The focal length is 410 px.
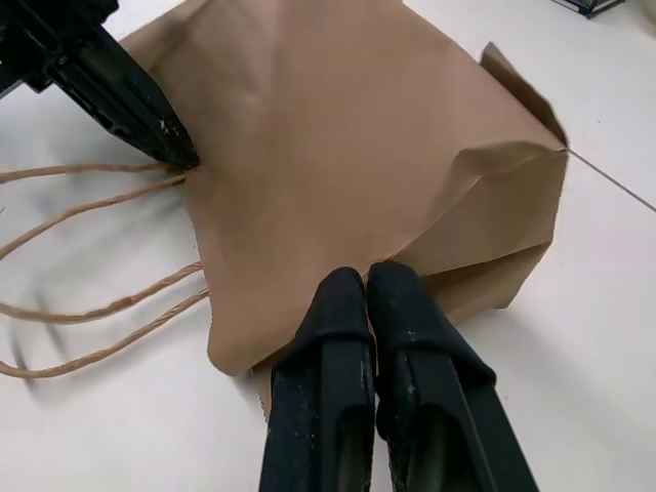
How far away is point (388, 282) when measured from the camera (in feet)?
0.268

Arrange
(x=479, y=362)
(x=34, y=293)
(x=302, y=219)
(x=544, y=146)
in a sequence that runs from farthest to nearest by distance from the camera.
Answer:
(x=34, y=293) → (x=302, y=219) → (x=544, y=146) → (x=479, y=362)

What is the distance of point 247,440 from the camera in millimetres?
148

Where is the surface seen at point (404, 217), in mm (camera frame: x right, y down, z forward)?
(21, -8, 106)

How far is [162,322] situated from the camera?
0.558 ft

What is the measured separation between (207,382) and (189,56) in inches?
6.21

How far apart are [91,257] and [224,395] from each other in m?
0.094

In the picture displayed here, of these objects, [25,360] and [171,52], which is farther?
[171,52]

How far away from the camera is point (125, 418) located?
0.497 ft

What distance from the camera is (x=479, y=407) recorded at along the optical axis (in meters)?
0.061

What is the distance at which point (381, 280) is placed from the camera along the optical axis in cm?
8.3

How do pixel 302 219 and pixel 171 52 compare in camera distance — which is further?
pixel 171 52

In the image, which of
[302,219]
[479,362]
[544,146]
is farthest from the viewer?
[302,219]

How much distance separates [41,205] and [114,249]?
0.052m

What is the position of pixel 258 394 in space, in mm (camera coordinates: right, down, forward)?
(-25, 57, 156)

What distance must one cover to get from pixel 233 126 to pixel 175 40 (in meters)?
0.072

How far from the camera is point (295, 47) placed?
0.167 metres

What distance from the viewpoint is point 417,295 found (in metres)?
0.077

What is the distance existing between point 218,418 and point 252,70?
0.146m

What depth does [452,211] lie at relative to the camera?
0.101 m

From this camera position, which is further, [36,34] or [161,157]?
[161,157]

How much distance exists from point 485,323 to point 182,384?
130mm

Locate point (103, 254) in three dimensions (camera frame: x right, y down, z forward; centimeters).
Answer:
(-10.4, 0.3, 18.9)
